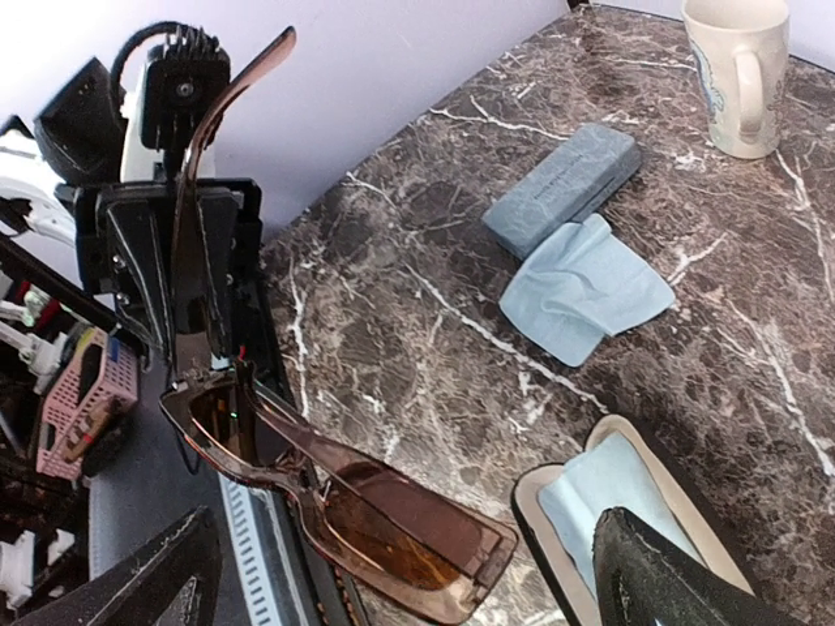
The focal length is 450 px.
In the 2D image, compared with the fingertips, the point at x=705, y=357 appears higher.
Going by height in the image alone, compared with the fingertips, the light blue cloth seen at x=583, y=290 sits higher.
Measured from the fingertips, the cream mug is 37.0 cm away.
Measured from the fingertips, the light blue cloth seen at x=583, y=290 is 28.6 cm away.
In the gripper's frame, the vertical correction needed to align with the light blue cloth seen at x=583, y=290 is 3.9 cm down.
